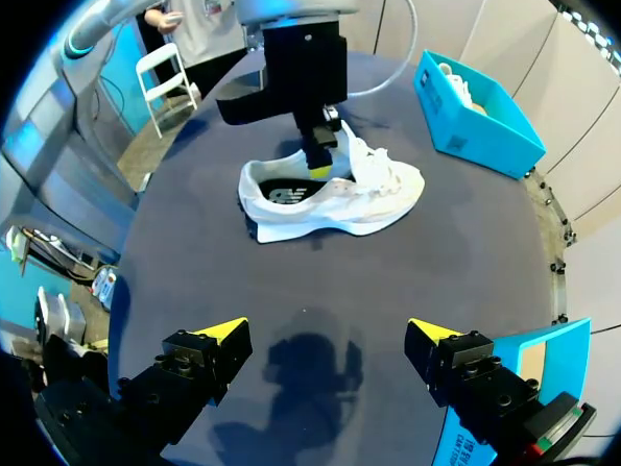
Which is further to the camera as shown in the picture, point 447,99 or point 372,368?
point 447,99

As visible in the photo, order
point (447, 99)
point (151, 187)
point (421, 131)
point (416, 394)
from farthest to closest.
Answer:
point (421, 131) → point (151, 187) → point (447, 99) → point (416, 394)

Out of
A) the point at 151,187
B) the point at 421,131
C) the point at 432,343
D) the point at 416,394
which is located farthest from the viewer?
the point at 421,131

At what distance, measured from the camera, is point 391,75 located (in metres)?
0.570

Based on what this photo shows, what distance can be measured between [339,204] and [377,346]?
0.205 meters

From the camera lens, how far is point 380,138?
42.9cm

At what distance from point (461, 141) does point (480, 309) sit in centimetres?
35.2

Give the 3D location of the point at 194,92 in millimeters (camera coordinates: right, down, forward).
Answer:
(-1335, -1586, 1847)

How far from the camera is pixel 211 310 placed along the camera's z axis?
0.297 m

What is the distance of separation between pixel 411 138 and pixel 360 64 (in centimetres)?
42.9

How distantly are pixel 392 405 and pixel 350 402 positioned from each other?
66 mm

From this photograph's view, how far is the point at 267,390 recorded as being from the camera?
24.9 cm

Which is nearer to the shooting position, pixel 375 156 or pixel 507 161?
pixel 375 156

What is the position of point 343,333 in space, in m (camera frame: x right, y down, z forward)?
(0.045, 0.140, 0.281)

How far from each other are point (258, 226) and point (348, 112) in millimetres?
359

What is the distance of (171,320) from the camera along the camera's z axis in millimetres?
288

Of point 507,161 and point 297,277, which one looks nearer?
point 297,277

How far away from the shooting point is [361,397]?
0.241 meters

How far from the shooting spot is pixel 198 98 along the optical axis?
178.2 cm

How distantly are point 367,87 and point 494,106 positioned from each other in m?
0.462

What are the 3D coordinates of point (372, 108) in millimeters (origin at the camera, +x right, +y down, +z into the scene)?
(147, -315, 474)

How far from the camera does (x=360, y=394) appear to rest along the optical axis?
24.3 cm

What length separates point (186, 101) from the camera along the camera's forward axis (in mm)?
1829
